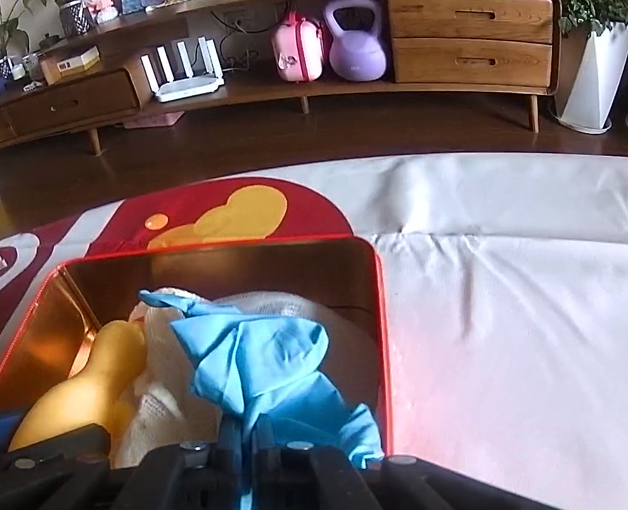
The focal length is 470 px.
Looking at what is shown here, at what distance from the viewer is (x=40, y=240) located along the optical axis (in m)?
0.372

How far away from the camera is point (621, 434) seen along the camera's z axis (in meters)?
0.185

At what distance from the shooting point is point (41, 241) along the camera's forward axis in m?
0.369

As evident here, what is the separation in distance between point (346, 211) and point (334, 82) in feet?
3.819

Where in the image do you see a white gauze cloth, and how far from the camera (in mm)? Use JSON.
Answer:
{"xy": [157, 408], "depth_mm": 144}

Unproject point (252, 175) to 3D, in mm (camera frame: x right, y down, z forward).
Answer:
(-51, -68, 395)

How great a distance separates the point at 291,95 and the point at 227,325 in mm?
1358

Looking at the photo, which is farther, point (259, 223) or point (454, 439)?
point (259, 223)

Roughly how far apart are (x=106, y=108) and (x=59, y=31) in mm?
475

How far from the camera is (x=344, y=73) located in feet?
4.447

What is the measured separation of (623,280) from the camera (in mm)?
258

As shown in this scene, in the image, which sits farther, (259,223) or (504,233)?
(259,223)

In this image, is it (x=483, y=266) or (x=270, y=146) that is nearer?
(x=483, y=266)

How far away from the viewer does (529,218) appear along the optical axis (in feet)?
1.022

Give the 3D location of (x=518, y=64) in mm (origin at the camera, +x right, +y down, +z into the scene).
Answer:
(615, -571, 1225)

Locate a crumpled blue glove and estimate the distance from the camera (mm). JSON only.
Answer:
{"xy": [252, 358], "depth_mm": 144}

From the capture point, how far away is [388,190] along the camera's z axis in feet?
1.157

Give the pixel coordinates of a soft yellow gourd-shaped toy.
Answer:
(97, 370)

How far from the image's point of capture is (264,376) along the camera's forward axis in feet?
0.460

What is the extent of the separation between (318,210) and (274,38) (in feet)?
3.884
